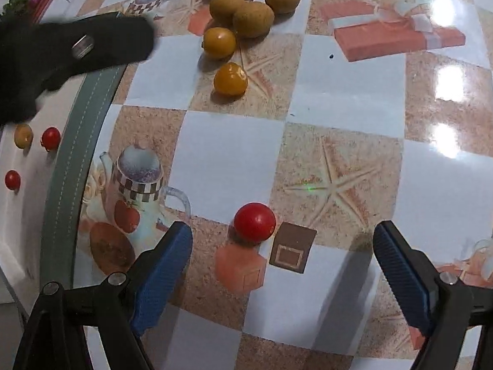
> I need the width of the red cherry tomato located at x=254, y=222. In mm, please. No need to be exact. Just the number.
20
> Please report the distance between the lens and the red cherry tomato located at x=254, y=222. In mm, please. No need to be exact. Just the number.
123
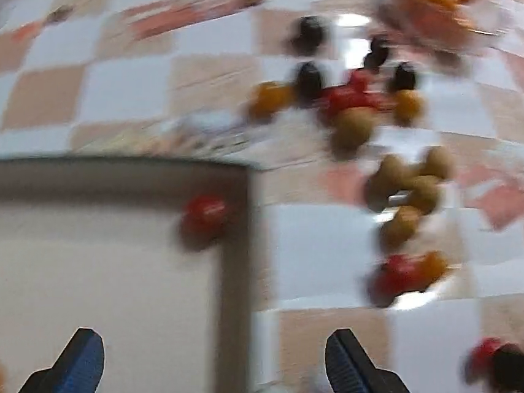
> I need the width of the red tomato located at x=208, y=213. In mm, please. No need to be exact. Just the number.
24
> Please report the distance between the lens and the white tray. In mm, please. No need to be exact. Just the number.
213
